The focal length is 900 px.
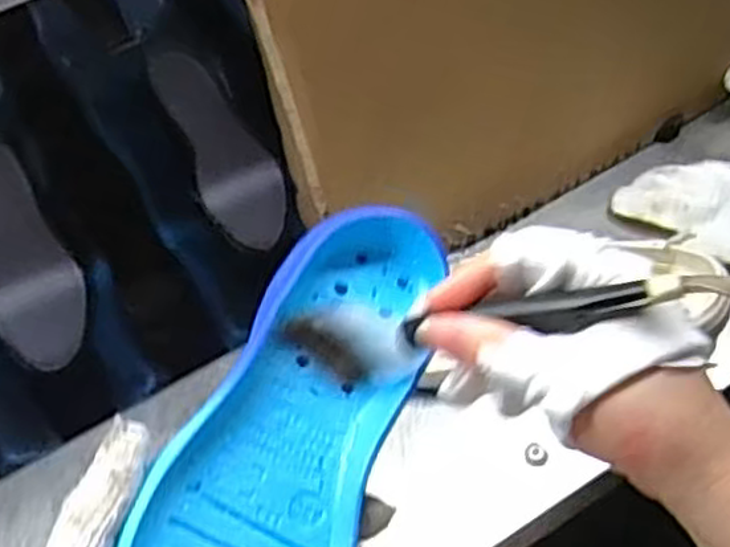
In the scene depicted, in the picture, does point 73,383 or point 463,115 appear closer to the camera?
point 463,115

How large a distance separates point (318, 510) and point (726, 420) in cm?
16.4

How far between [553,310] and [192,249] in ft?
1.804

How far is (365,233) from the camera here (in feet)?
1.343

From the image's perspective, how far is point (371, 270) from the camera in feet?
1.355

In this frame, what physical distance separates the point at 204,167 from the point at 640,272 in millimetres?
575

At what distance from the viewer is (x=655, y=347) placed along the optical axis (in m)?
0.309

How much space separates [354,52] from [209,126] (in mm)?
326

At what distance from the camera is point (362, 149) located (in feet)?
2.008

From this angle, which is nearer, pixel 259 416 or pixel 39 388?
pixel 259 416

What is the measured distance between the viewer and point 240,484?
0.361 meters

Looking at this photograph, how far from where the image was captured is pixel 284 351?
0.380 m

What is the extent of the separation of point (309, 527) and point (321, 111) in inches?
11.34

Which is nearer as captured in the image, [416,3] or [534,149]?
[416,3]

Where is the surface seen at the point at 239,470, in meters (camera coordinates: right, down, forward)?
(-0.049, 0.078, 0.362)

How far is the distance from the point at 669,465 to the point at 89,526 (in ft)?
0.682

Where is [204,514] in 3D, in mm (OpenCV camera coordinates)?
(-61, 93, 352)

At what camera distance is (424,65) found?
1.955 feet

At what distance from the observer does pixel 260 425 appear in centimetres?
36.9

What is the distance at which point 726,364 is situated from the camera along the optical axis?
66.5 cm

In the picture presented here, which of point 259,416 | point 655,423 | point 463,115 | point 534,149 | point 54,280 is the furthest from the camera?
point 54,280

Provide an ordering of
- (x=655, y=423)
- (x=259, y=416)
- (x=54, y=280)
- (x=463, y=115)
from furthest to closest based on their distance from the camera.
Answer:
(x=54, y=280)
(x=463, y=115)
(x=259, y=416)
(x=655, y=423)

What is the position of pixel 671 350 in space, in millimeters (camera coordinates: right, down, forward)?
(108, 27, 307)
